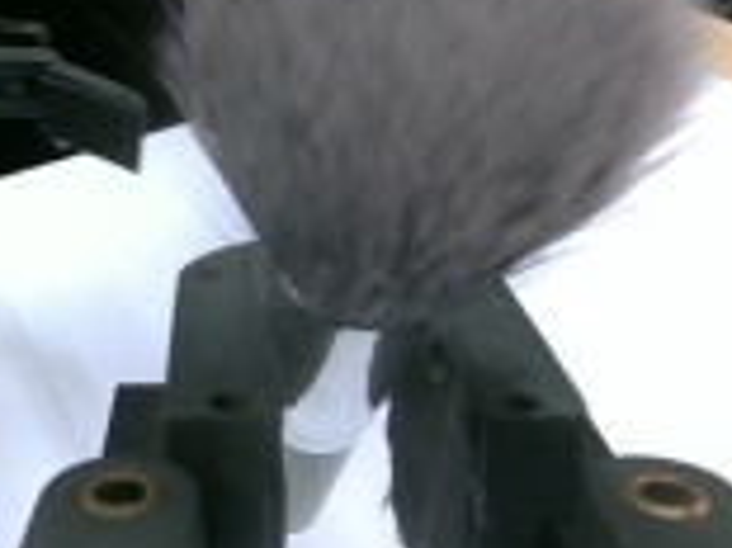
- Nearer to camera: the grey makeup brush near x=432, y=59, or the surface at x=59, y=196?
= grey makeup brush near x=432, y=59
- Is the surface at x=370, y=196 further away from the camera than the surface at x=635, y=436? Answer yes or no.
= No.
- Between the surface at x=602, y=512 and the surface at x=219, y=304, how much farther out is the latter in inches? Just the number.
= 0.9
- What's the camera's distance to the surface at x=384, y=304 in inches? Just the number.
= 3.1
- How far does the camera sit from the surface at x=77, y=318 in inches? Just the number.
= 17.1
